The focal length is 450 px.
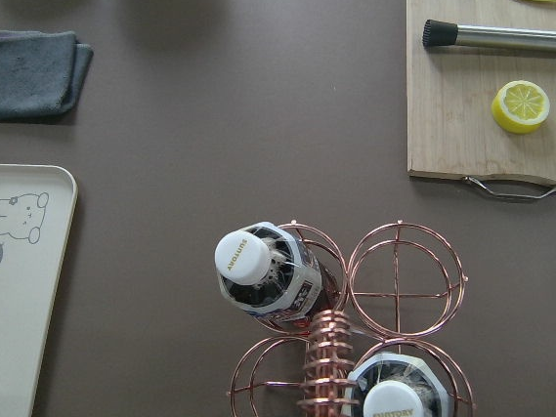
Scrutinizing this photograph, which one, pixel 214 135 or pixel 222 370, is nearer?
pixel 222 370

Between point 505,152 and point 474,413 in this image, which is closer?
point 474,413

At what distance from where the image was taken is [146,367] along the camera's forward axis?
45.8 cm

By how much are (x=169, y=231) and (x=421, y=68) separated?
362 mm

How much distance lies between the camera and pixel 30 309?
1.567 feet

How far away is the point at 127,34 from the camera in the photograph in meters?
0.598

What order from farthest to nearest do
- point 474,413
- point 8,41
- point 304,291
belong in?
point 8,41, point 474,413, point 304,291

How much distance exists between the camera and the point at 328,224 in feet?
1.651

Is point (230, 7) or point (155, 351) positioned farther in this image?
point (230, 7)

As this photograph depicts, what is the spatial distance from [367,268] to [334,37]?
0.306m

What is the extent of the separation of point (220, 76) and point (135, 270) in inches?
10.16

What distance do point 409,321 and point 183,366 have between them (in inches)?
9.18

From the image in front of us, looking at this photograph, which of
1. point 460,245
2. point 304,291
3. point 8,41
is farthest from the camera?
point 8,41

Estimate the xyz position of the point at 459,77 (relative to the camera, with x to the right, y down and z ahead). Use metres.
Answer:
(0.224, -0.162, 0.552)

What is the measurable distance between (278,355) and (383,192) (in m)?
0.212

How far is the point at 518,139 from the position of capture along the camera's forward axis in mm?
521

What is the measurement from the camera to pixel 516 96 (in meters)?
0.516

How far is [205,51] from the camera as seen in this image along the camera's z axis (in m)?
0.586

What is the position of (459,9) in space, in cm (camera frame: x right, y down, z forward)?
(24.2, -26.6, 59.5)

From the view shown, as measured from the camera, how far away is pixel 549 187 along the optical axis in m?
0.512

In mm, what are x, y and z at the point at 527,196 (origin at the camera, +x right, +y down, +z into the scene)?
(280, -13, 503)

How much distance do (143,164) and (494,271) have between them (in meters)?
0.410

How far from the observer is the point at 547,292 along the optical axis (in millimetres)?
472
